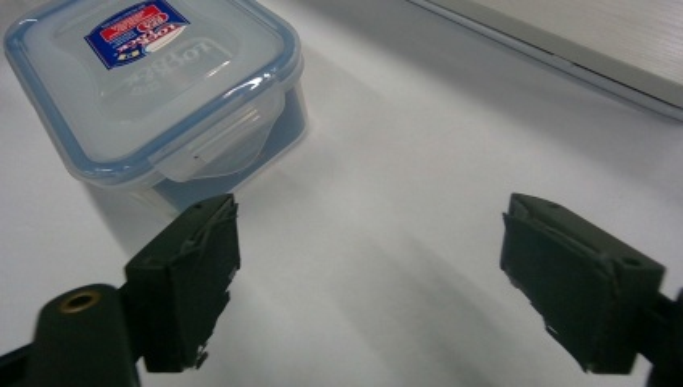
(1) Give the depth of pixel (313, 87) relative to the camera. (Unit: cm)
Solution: 18.9 centimetres
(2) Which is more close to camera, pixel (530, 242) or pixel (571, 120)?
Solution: Pixel (530, 242)
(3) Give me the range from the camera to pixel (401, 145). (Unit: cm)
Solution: 16.4 centimetres
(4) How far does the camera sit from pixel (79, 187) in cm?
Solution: 17.2 centimetres
